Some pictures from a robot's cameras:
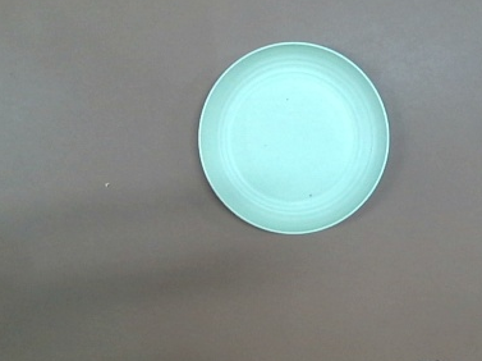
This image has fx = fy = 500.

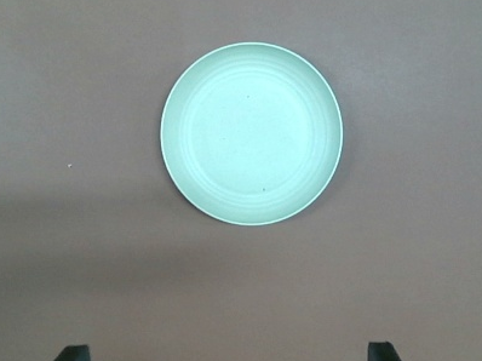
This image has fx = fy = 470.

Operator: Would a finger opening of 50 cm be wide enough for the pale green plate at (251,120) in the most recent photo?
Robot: Yes.
